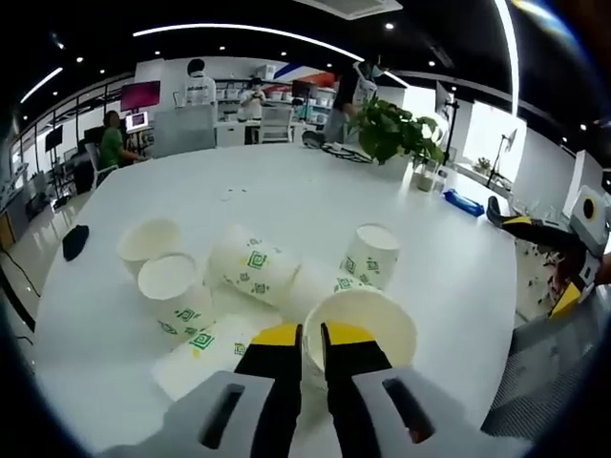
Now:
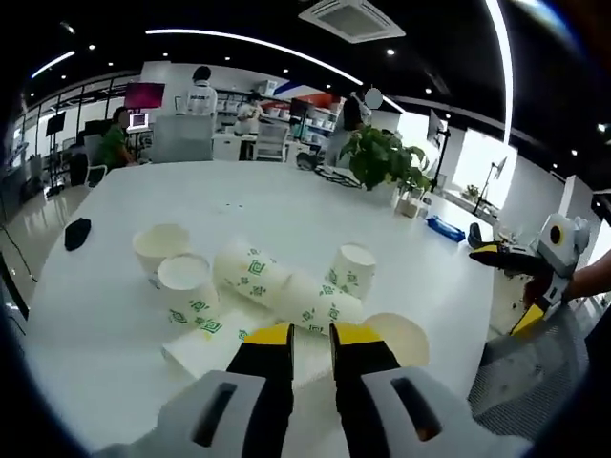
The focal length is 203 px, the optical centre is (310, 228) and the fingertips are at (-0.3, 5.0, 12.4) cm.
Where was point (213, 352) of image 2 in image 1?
[201, 372]
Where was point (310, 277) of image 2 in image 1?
[322, 266]
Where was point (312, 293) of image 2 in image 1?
[325, 287]
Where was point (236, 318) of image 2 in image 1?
[231, 326]
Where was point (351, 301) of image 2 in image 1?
[369, 293]
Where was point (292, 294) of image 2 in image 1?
[301, 289]
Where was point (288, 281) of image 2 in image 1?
[296, 274]
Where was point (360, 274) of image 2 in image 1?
[381, 260]
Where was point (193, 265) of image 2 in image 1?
[178, 267]
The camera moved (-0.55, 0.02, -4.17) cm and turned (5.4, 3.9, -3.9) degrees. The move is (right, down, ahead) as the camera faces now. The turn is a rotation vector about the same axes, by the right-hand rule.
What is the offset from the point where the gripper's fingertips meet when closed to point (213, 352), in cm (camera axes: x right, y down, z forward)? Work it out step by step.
Same point in image 1: (201, 372)
Lens distortion: too large to triangulate
Estimated depth ~ 11.6 cm
Right of the camera ~ -7.2 cm
Down from the camera ~ 9.1 cm
Offset = (right, down, depth) - fingertips = (-7.2, 9.1, 11.6) - (-0.3, 5.0, 12.4) = (-6.9, 4.1, -0.8) cm
Is that point where the fingertips would close? no
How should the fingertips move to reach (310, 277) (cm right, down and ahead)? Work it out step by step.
Same point in image 1: (322, 266)
Lens distortion: small
Corrected for the turn = (322, 266) rotated by (-5.4, -3.9, 3.9) degrees = (305, 286)
Disparity in y = 286 - 277 = 9 px, too small to triangulate
Estimated depth ~ 22.2 cm
Right of the camera = (x - centre x) * depth / focal length = (310 - 310) * 22.2 / 203 = 0.0 cm
Down from the camera = (y - centre y) * depth / focal length = (277 - 228) * 22.2 / 203 = 5.4 cm
Offset = (right, down, depth) - fingertips = (0.0, 5.4, 22.2) - (-0.3, 5.0, 12.4) = (0.3, 0.4, 9.8) cm
Is that point where the fingertips would close? no
